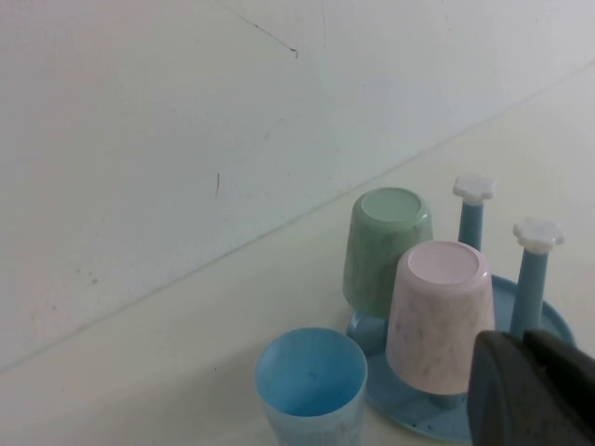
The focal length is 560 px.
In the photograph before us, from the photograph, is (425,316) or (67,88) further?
(67,88)

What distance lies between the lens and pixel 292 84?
23.44 inches

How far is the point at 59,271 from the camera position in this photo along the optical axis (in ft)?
1.78

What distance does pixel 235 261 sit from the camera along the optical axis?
64.5 centimetres

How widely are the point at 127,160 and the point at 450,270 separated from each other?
0.32 meters

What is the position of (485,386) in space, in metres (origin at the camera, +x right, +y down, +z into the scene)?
(0.035, 0.028, 0.102)

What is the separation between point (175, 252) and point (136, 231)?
5.5 centimetres

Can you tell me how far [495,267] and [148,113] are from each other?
1.229ft

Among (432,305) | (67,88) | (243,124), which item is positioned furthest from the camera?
(243,124)

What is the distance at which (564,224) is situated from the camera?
2.019ft

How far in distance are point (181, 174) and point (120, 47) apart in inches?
5.42

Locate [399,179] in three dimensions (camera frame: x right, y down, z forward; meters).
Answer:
(0.137, -0.066, 0.734)

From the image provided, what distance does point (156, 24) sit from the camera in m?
0.48

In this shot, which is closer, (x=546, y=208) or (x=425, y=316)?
(x=425, y=316)

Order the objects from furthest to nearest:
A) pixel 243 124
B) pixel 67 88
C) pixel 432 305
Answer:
pixel 243 124 > pixel 67 88 > pixel 432 305

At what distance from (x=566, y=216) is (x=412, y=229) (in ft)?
0.98

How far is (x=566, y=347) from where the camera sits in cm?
10.2

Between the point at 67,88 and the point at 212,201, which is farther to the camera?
the point at 212,201

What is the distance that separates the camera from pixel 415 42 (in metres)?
0.67

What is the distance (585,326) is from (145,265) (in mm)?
427

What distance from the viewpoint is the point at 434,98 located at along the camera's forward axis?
0.74 m

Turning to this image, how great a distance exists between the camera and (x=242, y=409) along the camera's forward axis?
483mm

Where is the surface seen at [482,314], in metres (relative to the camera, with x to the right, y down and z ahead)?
(0.123, 0.055, 0.368)
